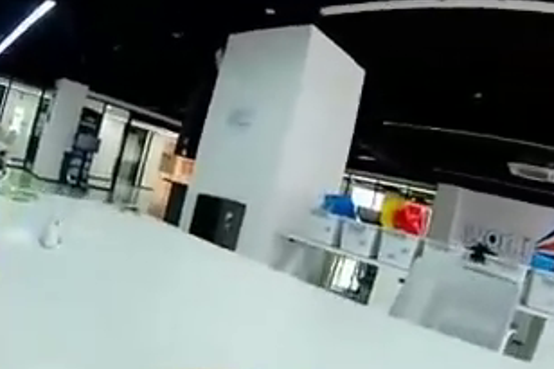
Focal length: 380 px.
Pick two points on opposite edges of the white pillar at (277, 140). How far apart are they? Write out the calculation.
Actual size ≈ 142.6 cm
Endpoints: (205, 121), (346, 159)
Size in the image = √((346 - 205)² + (159 - 121)²) = 146 px
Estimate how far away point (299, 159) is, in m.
3.159
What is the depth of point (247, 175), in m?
3.237
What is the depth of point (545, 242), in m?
5.769
